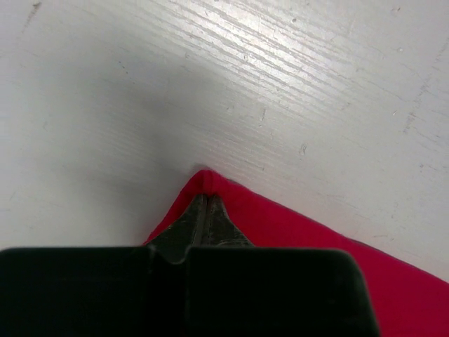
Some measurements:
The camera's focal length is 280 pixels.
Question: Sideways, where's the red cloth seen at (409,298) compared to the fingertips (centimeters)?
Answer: 15 to the right

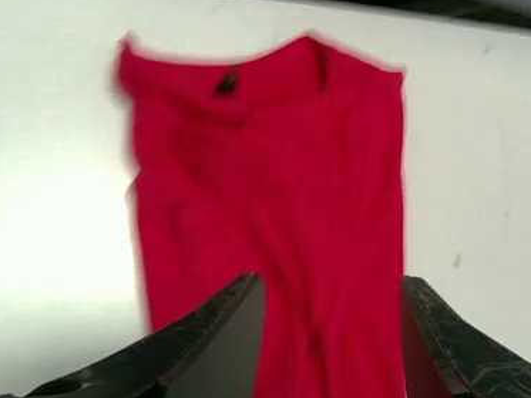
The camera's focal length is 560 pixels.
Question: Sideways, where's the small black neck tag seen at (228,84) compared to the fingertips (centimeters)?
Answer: 8 to the left

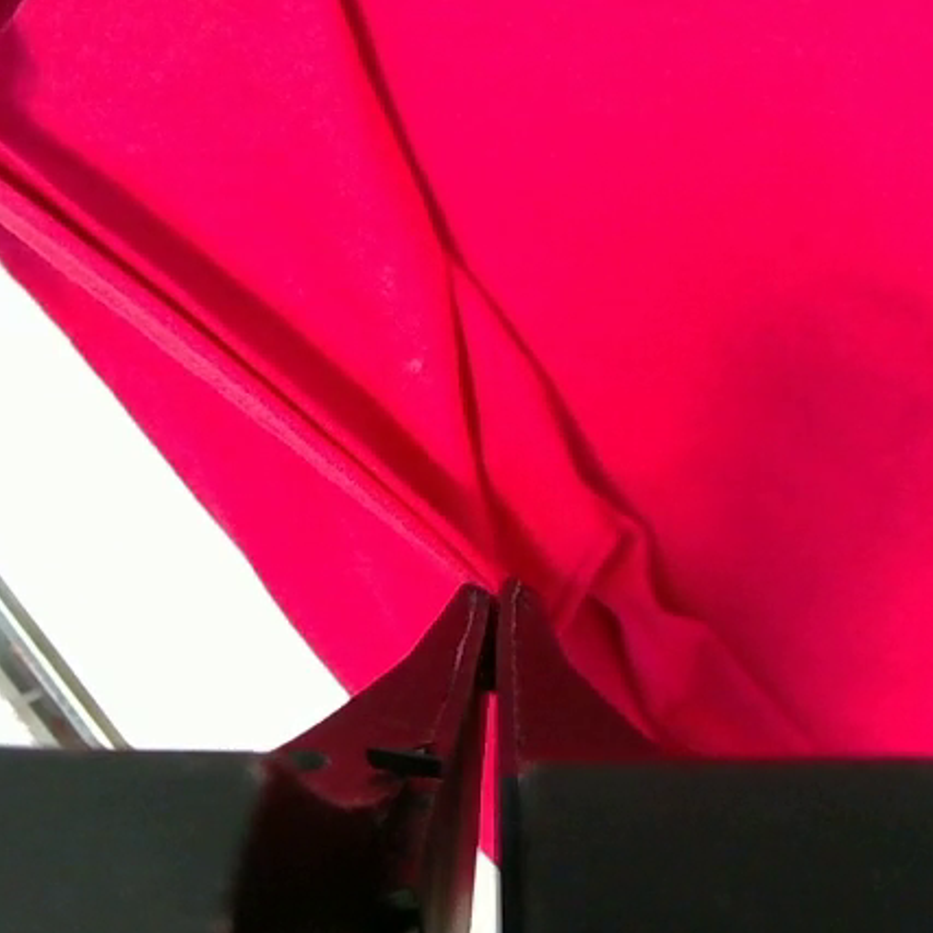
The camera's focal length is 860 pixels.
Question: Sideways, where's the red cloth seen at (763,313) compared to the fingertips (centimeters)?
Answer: 5 to the right

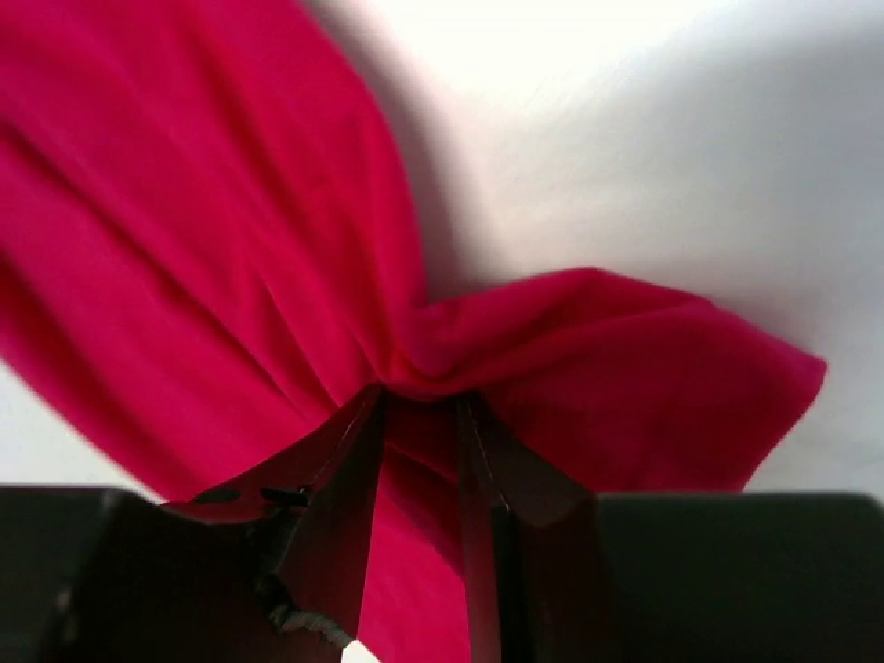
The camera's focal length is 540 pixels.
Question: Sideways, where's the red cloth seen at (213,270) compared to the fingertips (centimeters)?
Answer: 6 to the left

